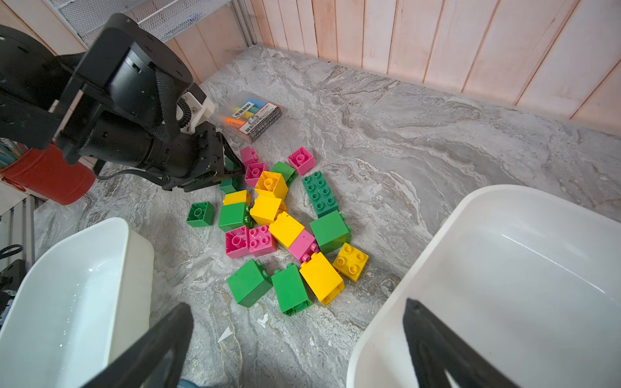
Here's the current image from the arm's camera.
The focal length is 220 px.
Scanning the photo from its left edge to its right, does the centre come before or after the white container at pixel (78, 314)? after
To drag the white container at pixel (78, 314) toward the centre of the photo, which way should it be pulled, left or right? right
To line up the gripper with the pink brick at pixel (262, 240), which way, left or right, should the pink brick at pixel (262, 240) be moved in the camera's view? right
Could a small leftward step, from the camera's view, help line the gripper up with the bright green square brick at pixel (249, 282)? yes
